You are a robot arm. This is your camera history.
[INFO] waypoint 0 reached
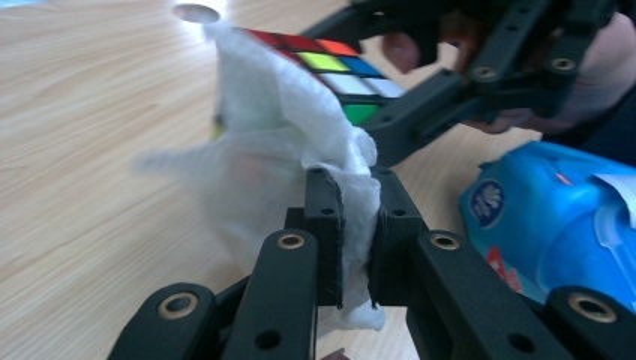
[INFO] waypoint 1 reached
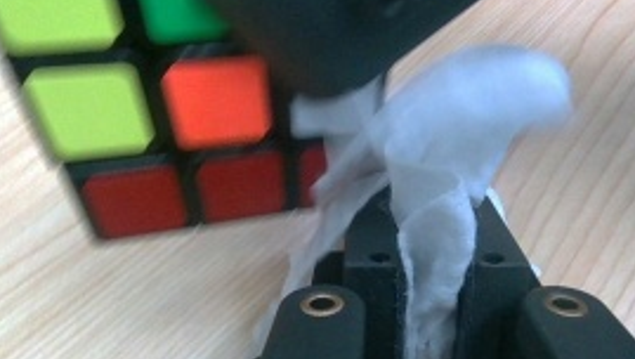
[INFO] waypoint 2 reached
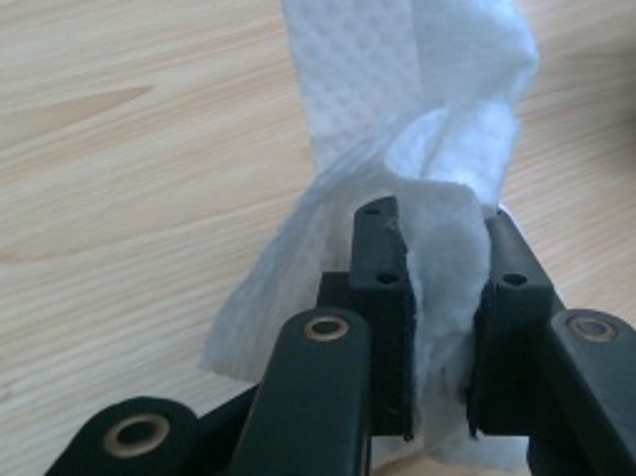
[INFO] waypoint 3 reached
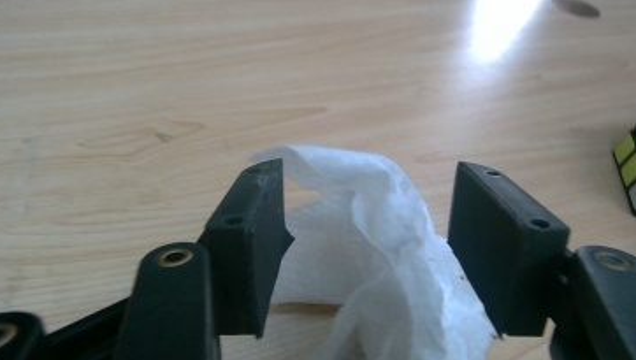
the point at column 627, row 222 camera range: 19.2 cm
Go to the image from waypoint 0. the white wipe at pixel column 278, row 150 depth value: 9.3 cm
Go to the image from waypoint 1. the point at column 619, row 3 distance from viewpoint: 23.0 cm
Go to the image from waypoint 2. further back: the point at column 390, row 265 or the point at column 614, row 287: the point at column 614, row 287
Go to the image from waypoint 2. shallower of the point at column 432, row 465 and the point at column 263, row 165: the point at column 432, row 465
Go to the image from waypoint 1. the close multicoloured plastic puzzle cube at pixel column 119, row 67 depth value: 7.6 cm
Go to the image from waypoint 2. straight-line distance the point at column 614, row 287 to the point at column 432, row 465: 7.4 cm
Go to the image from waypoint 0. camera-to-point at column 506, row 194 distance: 19.4 cm
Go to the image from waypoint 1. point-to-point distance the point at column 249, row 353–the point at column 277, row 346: 9.0 cm
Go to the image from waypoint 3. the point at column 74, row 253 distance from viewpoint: 15.8 cm
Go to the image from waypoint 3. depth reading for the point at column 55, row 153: 19.3 cm
